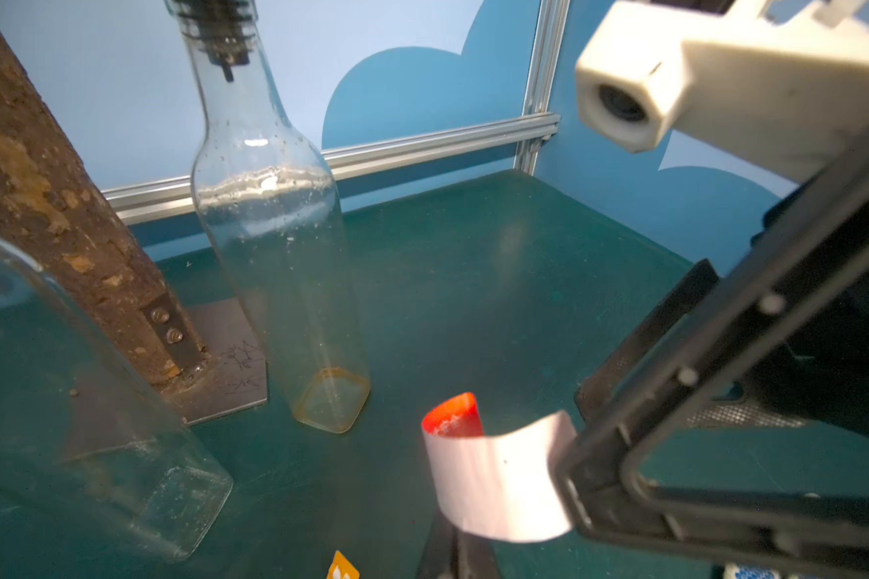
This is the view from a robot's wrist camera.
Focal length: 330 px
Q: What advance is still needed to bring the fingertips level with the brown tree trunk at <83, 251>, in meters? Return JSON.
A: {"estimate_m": 0.129}
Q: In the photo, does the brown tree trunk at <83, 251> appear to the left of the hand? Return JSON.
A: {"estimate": true}
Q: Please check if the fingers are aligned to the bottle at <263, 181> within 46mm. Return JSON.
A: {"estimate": false}
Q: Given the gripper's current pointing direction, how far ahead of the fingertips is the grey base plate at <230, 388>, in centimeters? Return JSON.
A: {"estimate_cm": 16.2}
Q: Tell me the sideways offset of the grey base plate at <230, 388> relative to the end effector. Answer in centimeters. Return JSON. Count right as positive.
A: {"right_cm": -19.2}
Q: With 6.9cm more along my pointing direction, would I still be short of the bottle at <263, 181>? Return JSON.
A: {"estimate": true}
